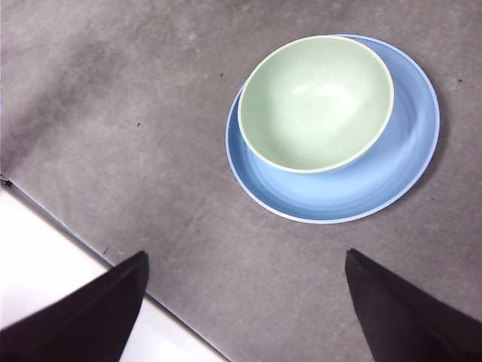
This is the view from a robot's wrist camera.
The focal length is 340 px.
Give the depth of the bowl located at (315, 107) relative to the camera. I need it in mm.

361 millimeters

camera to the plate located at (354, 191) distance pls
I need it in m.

0.318 meters

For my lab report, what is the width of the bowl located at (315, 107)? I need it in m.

0.138 meters

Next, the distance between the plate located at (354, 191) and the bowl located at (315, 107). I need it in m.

0.102 meters

